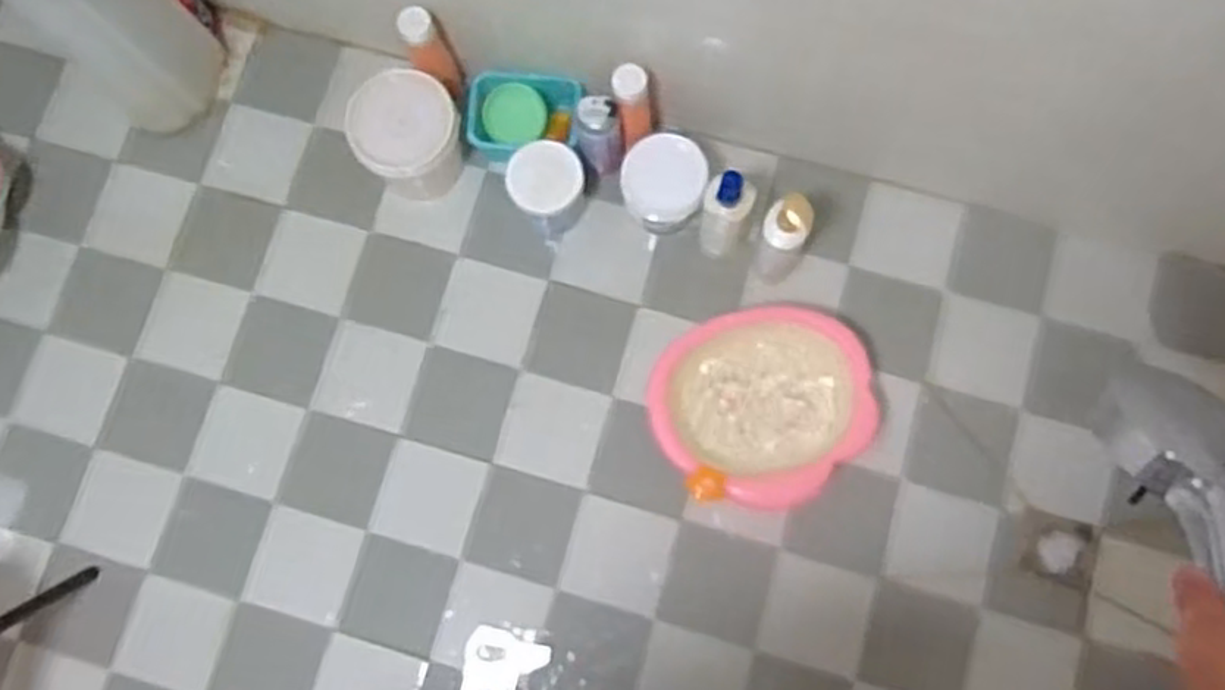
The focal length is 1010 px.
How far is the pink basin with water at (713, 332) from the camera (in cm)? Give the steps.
Edge pixels: (646, 406), (880, 408)
Actual span ≈ 35.9 cm
Apparent span = √((880 − 646)² + (408 − 406)²) = 234 px
Distance from the camera = focal length × actual span ÷ apparent span = 1010 × 35.9 ÷ 234 = 155.0 cm
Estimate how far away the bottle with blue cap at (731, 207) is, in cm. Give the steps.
Edge pixels: (740, 172), (705, 253)
Actual span ≈ 13.1 cm
Apparent span = √((740 − 705)² + (253 − 172)²) = 88 px
Distance from the camera = focal length × actual span ÷ apparent span = 1010 × 13.1 ÷ 88 = 150.4 cm
